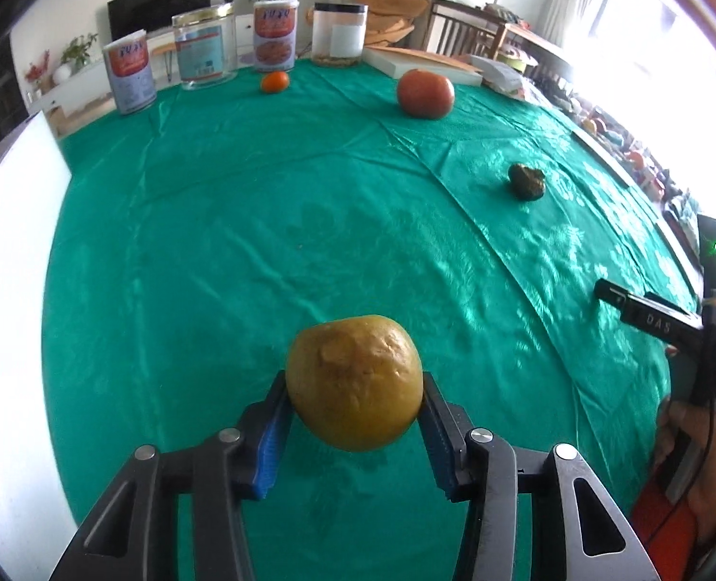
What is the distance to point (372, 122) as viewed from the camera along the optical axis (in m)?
0.273

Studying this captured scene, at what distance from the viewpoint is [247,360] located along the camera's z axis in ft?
0.453

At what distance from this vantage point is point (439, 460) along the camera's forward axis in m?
0.074

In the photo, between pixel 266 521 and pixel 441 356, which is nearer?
pixel 266 521

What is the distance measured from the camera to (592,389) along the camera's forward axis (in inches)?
6.06

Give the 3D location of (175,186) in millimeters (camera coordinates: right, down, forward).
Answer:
(-145, -85, 194)

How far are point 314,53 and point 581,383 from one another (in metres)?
0.545

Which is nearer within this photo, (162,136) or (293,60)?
(162,136)

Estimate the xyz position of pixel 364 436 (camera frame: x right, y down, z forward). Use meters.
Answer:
(0.002, 0.046, 0.086)

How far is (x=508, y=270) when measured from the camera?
0.194 meters

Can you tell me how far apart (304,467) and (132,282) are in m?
0.150

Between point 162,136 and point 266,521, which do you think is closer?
point 266,521

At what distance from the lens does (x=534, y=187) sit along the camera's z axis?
0.231 metres

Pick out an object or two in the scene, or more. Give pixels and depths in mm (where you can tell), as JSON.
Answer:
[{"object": "green tablecloth", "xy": [261, 225], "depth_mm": 183}, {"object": "large orange-red fruit", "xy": [425, 93], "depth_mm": 263}, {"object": "dark wrinkled fruit", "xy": [527, 180], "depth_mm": 230}, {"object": "white board", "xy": [17, 254]}, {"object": "yellow-green fruit", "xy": [355, 383], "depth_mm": 84}, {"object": "small orange fruit", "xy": [274, 81], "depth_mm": 281}]

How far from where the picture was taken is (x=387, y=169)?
0.231 meters

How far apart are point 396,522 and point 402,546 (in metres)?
0.014

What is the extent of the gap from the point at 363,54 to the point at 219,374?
0.534 meters

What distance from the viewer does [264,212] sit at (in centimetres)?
18.9
